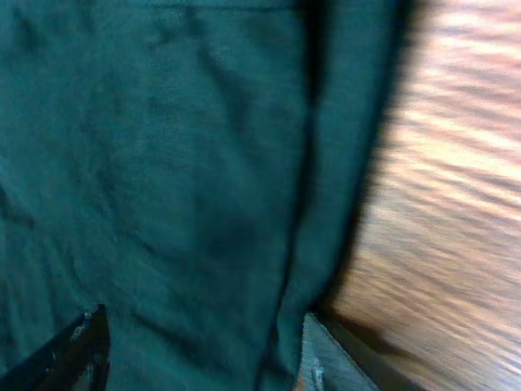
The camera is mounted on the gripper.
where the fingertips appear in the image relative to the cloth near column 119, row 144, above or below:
below
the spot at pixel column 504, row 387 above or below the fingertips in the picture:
below
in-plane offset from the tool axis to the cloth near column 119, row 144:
left: 31 mm; up: 37 mm
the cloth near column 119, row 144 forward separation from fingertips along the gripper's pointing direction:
41 mm
